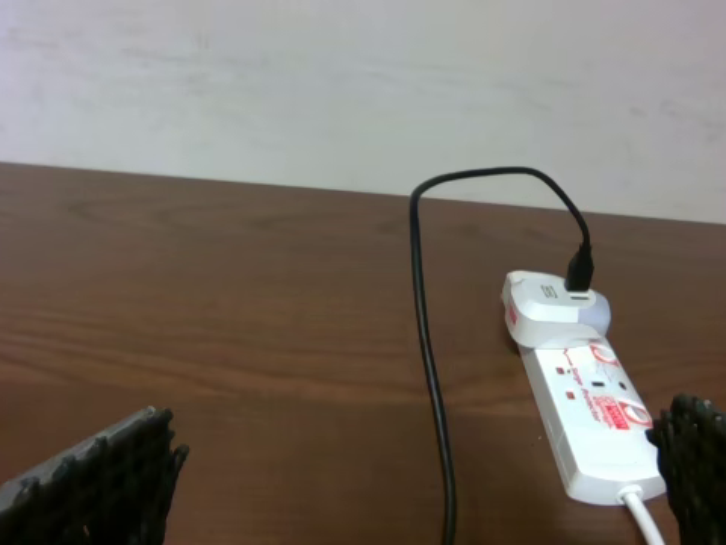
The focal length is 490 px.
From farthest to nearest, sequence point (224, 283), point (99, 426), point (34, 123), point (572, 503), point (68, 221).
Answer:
point (34, 123)
point (68, 221)
point (224, 283)
point (99, 426)
point (572, 503)

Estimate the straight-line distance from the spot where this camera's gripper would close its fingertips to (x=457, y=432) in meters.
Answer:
0.227

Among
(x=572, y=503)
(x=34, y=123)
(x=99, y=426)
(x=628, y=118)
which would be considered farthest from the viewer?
(x=34, y=123)

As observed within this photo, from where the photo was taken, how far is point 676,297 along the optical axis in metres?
0.454

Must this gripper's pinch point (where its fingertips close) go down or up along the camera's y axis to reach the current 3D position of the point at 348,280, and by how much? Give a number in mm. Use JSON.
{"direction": "up", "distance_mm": 27}

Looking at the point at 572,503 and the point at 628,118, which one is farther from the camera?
the point at 628,118

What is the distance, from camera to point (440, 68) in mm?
542

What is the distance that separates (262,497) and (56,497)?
21.6 cm

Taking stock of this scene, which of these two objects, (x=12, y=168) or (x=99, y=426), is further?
(x=12, y=168)

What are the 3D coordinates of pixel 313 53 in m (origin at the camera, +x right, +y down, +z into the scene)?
(-0.053, -0.240, 0.542)

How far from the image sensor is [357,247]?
19.72 inches

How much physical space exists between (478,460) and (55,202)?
0.519 metres

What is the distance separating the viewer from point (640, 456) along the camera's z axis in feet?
0.867

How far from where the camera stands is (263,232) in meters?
0.520

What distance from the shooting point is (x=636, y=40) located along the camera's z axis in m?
0.512

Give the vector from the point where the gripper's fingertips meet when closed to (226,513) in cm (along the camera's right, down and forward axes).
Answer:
(-7.7, 9.0, 16.4)

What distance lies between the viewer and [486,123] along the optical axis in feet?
1.868

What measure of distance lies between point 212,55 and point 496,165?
1.147 feet

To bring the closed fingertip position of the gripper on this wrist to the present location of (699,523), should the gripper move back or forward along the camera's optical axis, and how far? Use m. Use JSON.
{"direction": "back", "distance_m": 0.020}

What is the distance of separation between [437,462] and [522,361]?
0.117m

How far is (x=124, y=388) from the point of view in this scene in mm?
330

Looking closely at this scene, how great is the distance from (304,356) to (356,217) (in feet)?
0.787

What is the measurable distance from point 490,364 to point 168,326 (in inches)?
9.67

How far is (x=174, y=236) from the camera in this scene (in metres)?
0.505

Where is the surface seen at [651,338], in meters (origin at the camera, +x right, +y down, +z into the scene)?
(0.247, 0.056, 0.399)

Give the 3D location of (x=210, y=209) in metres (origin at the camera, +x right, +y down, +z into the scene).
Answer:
(-0.167, -0.070, 0.558)
